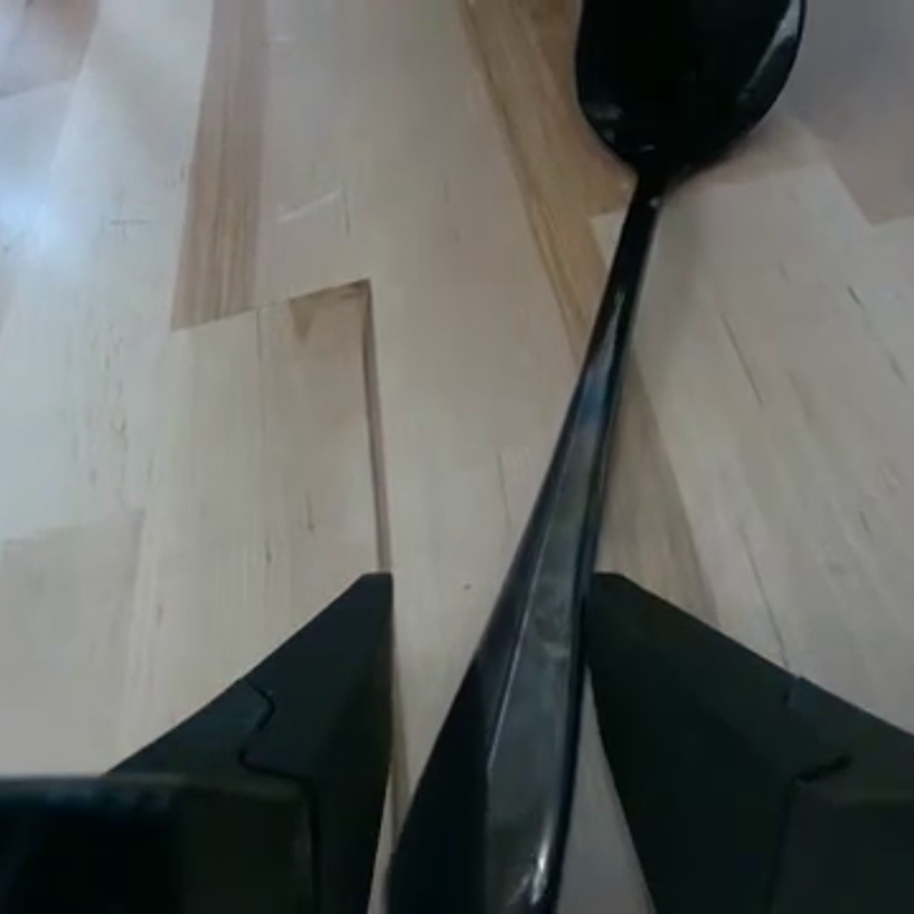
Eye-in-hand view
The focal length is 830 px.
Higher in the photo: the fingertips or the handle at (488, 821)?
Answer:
the fingertips
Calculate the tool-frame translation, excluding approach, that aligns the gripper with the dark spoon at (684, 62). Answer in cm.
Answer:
right 3.9, then up 7.4
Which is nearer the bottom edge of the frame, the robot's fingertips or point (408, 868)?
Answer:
point (408, 868)
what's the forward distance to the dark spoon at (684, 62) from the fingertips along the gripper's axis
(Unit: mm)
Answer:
71
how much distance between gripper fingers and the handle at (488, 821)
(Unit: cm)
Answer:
2.7
